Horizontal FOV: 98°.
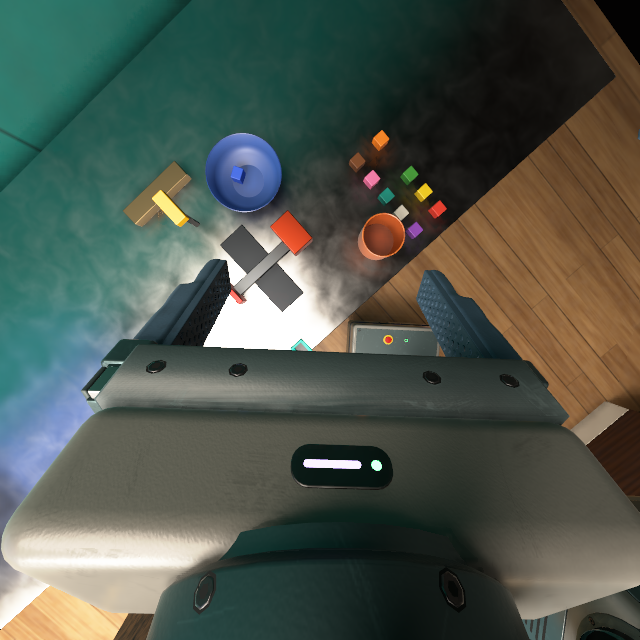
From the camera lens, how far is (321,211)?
0.645m

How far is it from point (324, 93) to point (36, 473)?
1138mm

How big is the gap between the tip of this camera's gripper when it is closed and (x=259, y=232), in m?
0.536

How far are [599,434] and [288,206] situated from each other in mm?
2116

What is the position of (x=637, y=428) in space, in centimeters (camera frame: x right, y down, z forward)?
(168.5, 57.6, 147.7)

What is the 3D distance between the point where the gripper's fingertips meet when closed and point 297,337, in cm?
51.6

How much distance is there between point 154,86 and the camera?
61.3cm

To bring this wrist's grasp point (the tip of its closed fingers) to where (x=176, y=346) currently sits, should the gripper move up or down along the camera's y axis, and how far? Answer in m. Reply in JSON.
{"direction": "down", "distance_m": 0.031}

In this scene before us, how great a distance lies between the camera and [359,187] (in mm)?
642

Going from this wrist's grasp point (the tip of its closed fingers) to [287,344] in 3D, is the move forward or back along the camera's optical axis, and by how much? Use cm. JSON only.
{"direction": "forward", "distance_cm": 51.0}

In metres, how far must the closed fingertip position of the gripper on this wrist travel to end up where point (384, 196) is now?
0.545

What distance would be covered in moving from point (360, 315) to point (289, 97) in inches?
45.27

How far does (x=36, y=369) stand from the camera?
26.19 inches

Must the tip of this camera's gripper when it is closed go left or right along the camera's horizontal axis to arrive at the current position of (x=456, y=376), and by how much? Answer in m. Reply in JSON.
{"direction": "right", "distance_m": 0.033}

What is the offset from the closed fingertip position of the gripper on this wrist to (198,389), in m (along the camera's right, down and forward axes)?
(-0.032, 0.040, -0.096)

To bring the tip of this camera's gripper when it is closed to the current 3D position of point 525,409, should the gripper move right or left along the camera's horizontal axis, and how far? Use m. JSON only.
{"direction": "right", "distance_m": 0.046}

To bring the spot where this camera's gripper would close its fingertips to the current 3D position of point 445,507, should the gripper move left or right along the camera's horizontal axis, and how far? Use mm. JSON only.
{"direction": "right", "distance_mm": 18}

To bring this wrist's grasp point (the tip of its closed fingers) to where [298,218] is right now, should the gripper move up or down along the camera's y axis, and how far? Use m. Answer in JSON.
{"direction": "up", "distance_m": 0.212}

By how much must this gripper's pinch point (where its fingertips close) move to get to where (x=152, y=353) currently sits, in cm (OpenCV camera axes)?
(-4.8, 3.2, -8.7)

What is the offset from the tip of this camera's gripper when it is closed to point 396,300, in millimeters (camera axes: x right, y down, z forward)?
(442, -90, 1459)
